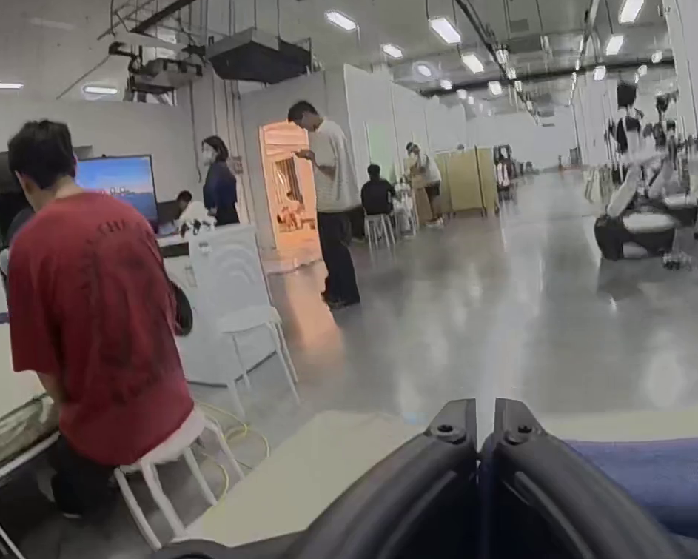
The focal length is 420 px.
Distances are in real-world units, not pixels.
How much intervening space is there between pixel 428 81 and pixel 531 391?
303.98 inches

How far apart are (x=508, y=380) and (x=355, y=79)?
640.2cm

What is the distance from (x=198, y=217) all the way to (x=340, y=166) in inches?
45.89

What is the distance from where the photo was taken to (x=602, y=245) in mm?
3104

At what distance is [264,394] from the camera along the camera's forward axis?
2.26 m

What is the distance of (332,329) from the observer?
3.16 meters

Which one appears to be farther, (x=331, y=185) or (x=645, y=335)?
(x=331, y=185)

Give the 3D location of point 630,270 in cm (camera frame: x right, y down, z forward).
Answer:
(216.1, -2.2, 275.7)

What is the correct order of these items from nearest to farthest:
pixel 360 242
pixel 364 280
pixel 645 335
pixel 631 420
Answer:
pixel 631 420
pixel 645 335
pixel 364 280
pixel 360 242

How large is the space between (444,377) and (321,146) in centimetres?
194.9

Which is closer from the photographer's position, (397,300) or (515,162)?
(397,300)

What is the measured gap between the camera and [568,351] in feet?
6.26

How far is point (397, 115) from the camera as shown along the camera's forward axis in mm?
7576

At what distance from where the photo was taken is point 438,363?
219.8 centimetres

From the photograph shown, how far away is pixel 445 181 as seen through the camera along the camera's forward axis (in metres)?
7.49

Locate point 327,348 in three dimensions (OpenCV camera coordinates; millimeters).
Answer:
(-151, 446, 2772)

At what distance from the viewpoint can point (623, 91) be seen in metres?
2.78

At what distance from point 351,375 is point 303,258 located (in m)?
4.33

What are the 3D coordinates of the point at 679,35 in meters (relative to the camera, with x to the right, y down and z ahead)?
(4.269, -3.335, 3.730)

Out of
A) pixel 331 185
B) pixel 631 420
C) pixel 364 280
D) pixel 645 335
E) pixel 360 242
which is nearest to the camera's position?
pixel 631 420

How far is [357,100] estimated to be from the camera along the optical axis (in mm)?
6913

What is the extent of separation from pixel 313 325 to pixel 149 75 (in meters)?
5.51
